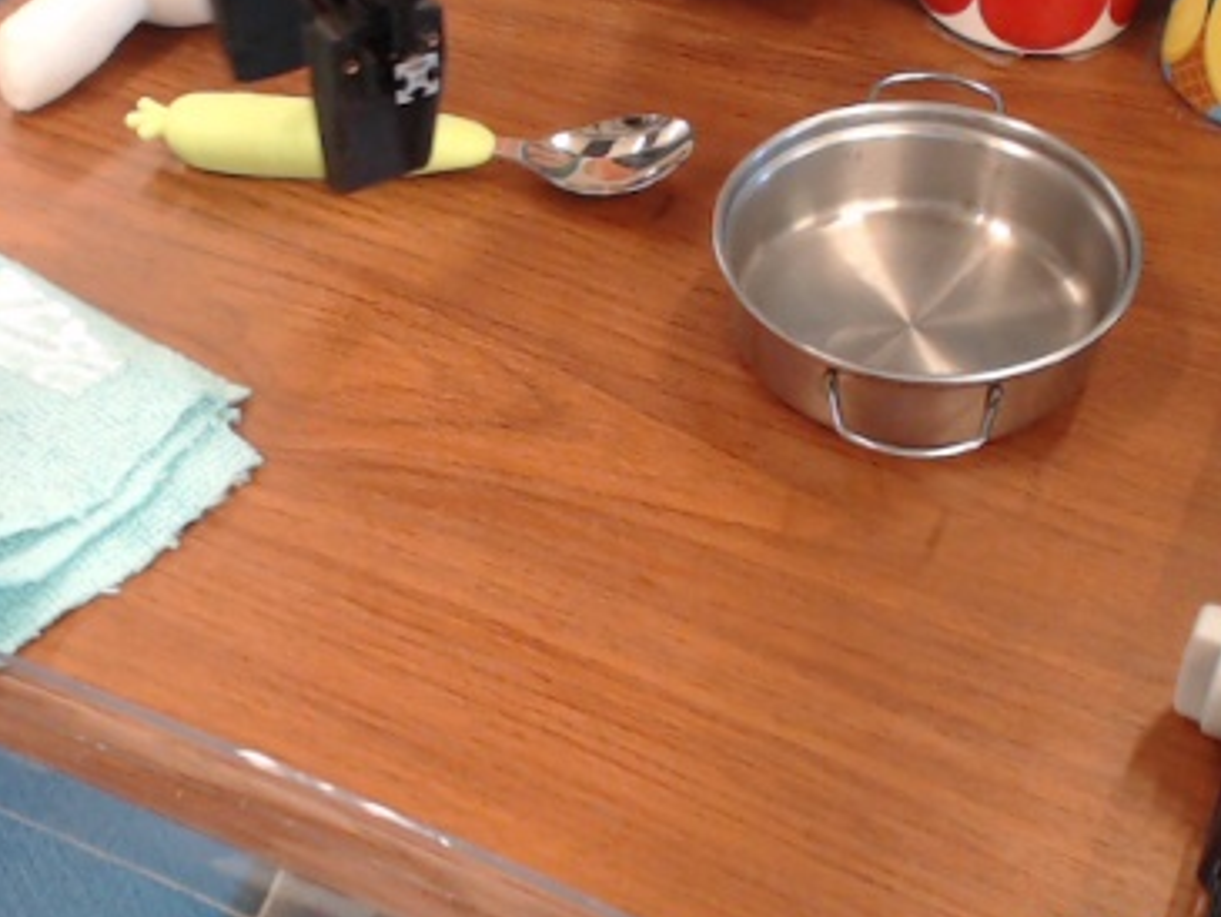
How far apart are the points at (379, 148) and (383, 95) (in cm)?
2.3
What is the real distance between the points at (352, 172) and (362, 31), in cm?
3.9
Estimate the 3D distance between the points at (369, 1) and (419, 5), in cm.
1.1
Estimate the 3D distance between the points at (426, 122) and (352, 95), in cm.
2.8
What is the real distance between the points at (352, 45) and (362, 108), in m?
0.017
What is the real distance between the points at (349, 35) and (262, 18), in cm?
7.7
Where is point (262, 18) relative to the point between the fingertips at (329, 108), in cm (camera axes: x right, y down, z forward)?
-1.7, -2.3, 0.6
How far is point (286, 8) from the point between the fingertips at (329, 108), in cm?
3.0
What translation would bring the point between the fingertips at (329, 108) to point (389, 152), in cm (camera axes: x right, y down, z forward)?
1.7, 1.4, -2.4
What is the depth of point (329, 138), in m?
0.464
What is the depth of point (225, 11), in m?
0.499
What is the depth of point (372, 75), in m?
0.447
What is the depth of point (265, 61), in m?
0.514
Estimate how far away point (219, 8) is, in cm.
49.9
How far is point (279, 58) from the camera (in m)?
0.516
